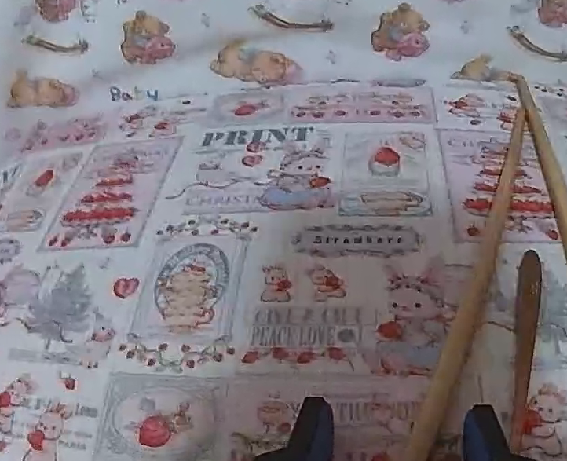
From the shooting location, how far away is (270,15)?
228 mm

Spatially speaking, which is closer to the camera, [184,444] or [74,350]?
[184,444]

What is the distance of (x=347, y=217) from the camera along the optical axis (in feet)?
0.589

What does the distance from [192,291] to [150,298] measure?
0.64 inches

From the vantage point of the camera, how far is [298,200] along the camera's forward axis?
19.1 centimetres

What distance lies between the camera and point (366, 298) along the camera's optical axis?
6.02 inches

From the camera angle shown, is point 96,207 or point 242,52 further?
point 242,52

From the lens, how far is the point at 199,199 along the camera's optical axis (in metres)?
0.200

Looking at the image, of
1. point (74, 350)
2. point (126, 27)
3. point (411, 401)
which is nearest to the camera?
point (411, 401)

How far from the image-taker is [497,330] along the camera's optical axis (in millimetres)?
136

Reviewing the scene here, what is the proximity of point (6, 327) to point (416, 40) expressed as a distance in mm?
232

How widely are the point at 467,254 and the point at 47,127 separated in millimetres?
255

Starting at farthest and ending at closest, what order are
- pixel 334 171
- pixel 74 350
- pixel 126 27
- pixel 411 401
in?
1. pixel 126 27
2. pixel 334 171
3. pixel 74 350
4. pixel 411 401

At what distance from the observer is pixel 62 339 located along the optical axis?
6.33 inches

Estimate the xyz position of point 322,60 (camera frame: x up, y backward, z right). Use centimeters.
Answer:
(9.1, -24.7, 1.7)

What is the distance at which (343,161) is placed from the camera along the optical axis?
0.668 feet

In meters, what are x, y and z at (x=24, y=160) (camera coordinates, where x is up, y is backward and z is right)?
(0.045, -0.256, -0.155)

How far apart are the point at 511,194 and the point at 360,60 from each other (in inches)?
4.52

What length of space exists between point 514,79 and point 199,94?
0.576 ft

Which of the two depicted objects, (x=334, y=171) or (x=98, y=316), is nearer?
(x=98, y=316)

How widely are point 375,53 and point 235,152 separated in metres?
0.093

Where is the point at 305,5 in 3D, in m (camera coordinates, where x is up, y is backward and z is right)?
(0.112, -0.223, 0.006)

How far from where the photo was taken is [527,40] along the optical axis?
0.222 metres
